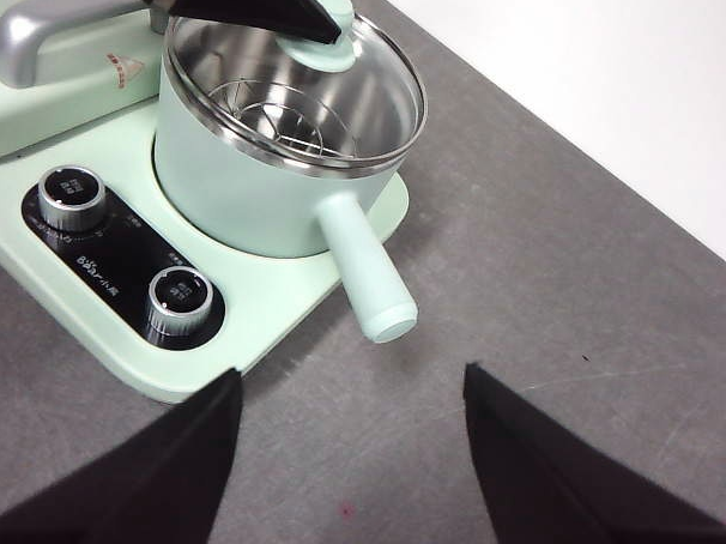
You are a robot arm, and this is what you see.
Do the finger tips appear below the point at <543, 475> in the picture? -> No.
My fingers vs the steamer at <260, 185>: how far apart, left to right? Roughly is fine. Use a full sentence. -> Centering the tool tip on the steamer at <260, 185> calls for a sideways translation of 2 inches left.
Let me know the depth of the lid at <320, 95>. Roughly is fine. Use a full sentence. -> From the viewpoint of this photo, the lid at <320, 95> is 15 inches away.
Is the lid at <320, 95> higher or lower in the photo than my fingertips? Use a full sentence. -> The lid at <320, 95> is higher in the photo.
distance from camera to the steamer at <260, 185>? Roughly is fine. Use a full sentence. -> In camera coordinates, the steamer at <260, 185> has a depth of 12 inches.
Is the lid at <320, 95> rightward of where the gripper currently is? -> no
